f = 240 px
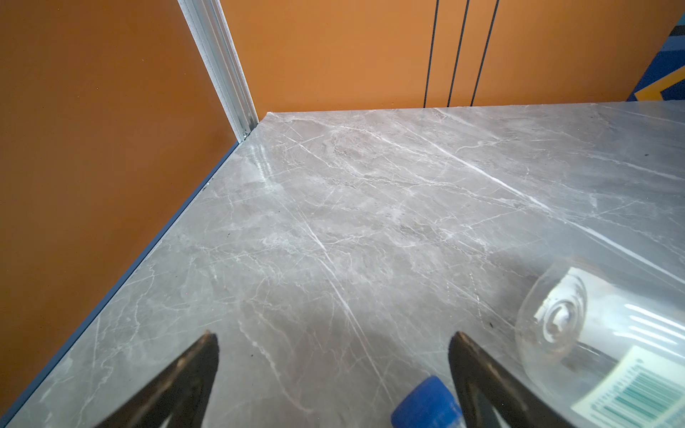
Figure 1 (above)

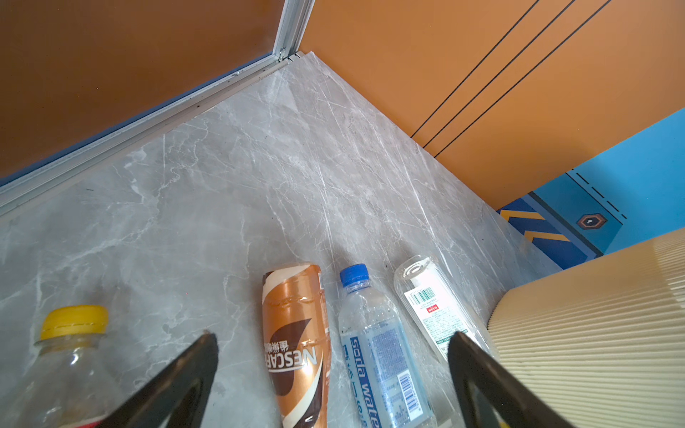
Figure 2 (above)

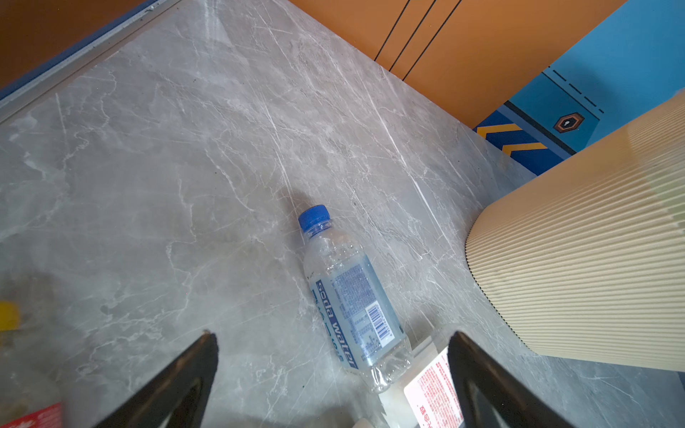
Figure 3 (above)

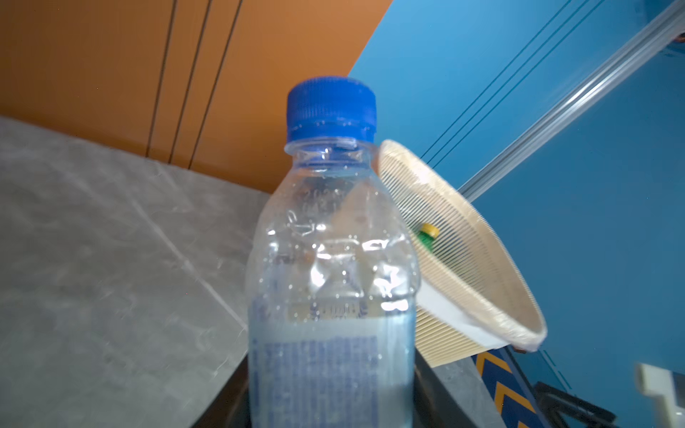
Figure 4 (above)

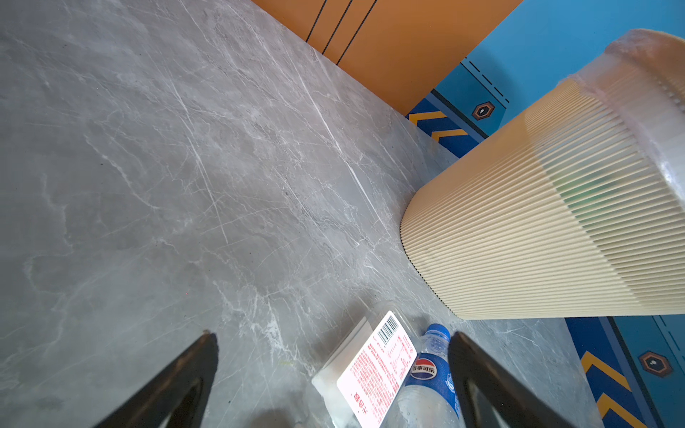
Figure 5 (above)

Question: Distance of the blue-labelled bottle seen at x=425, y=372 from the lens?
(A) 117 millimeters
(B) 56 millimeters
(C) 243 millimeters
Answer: C

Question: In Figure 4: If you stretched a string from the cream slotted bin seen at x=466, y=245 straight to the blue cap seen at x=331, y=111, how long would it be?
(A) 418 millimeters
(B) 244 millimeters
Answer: A

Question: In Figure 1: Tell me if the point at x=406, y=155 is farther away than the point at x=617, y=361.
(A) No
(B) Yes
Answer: B

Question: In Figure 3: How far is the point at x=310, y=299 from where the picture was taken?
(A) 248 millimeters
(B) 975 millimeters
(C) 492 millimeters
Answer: A

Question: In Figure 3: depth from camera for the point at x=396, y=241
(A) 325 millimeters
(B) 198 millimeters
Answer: A

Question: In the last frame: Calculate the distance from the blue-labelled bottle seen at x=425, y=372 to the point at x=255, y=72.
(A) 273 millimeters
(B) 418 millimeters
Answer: B

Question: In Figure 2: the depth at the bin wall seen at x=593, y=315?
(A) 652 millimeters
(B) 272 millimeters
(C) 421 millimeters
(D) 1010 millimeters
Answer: B

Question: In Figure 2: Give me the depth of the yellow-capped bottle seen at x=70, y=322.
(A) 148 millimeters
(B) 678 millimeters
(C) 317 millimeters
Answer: A

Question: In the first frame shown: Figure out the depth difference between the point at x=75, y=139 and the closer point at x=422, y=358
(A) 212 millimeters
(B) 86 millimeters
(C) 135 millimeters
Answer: B

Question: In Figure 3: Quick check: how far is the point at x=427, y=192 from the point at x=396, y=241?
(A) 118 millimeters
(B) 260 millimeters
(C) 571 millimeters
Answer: A

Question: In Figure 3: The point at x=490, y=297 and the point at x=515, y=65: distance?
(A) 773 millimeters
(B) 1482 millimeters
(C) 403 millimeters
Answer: C

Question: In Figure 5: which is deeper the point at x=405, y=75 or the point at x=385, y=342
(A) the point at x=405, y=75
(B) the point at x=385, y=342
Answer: A

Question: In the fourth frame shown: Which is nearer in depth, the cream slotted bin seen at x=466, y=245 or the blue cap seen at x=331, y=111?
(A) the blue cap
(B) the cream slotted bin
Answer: A

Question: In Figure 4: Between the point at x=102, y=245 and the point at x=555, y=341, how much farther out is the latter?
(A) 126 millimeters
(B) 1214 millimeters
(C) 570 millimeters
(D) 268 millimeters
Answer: D

